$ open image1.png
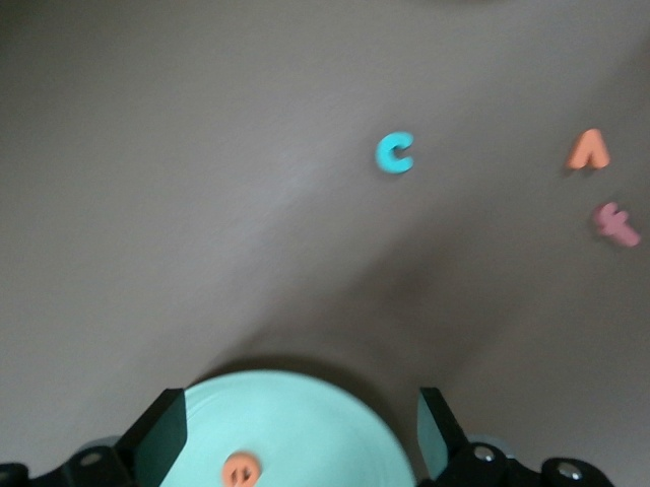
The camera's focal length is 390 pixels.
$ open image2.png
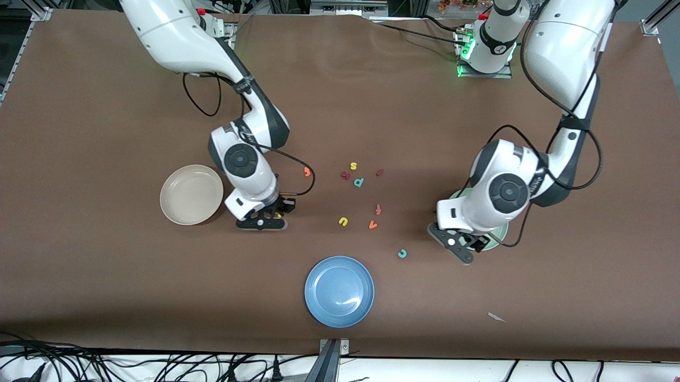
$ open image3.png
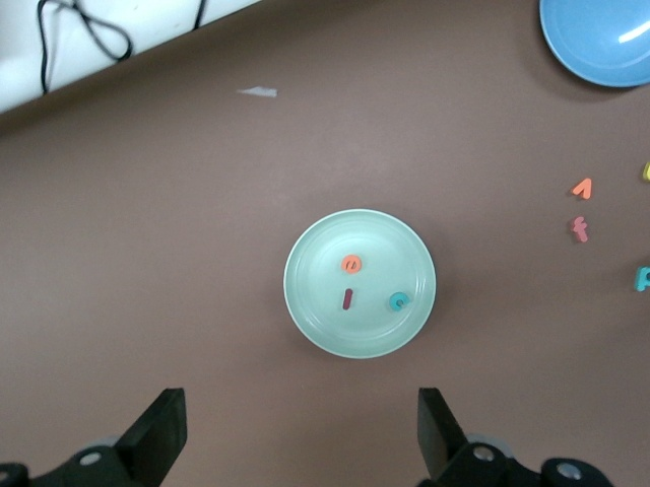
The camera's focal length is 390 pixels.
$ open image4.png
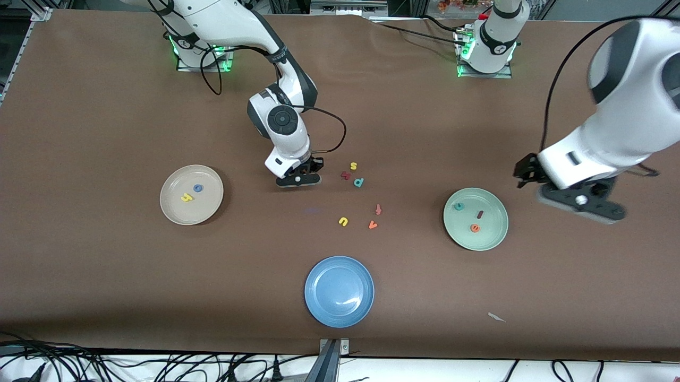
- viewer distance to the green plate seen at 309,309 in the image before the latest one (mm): 533
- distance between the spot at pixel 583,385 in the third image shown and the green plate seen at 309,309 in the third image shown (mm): 386
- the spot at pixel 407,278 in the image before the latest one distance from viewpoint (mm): 523
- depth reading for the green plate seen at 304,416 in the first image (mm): 263
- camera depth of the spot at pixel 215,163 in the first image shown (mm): 256
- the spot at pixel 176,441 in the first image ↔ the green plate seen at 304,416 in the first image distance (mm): 136
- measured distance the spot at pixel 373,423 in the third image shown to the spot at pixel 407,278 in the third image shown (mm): 215
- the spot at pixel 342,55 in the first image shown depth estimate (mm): 249
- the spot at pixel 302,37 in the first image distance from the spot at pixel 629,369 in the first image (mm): 313
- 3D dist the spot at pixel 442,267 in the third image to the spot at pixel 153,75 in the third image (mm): 465
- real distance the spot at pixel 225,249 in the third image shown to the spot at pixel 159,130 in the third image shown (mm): 184
